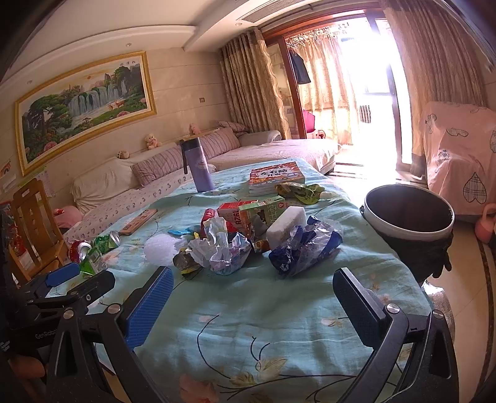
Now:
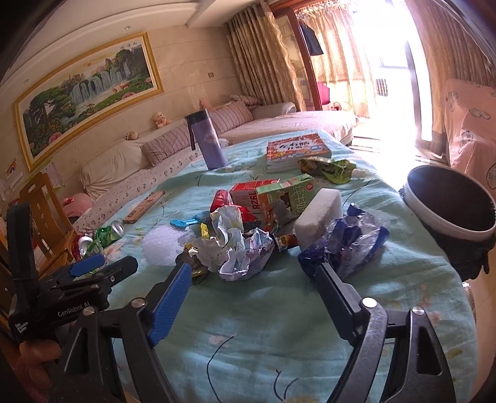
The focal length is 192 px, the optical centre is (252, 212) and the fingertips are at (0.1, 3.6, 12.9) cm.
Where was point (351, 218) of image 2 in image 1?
[309, 226]
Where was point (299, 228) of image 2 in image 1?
[270, 234]
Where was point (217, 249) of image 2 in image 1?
[207, 248]
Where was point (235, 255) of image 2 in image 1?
[221, 250]
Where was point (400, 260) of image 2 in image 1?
[352, 257]
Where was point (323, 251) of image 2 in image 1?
[286, 248]
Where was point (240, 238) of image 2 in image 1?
[225, 239]
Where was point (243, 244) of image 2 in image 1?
[227, 244]
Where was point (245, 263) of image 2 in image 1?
[229, 256]
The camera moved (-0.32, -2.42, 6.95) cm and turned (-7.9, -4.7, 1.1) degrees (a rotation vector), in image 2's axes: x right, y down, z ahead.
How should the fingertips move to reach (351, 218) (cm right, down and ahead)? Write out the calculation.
Match in image 1: (309, 226)
Lens distortion: too large to triangulate
Estimated depth ≈ 18.1 cm
Right of the camera ≈ 10.4 cm
Down from the camera ≈ 0.5 cm
Offset = (right, down, depth) − fingertips = (10.4, 0.5, 18.1) − (0.1, 3.6, 12.9) = (10.3, -3.1, 5.2) cm
Between the fingers? no
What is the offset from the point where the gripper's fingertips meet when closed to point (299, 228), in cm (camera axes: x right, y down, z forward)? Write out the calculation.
Match in image 1: (270, 234)
Lens distortion: small
With the camera's turn undone = (270, 234) rotated by (7.9, 4.7, -1.1) degrees = (286, 207)
Parallax in y = 207 − 228 = -21 px
Pixels from centre = 207 − 212 = -5 px
Depth = (focal length × move down − pixels from centre × move ahead) ÷ parallax = (192 × (-2.42) − (-5) × 6.95) ÷ (-21) = (-464.64 − (-34.75)) ÷ (-21) = -429.89 ÷ (-21) = 20.5 cm
Right of the camera ≈ 5.2 cm
Down from the camera ≈ 1.7 cm
Offset = (right, down, depth) − fingertips = (5.2, 1.7, 20.5) − (0.1, 3.6, 12.9) = (5.1, -1.9, 7.6) cm
Between the fingers? no
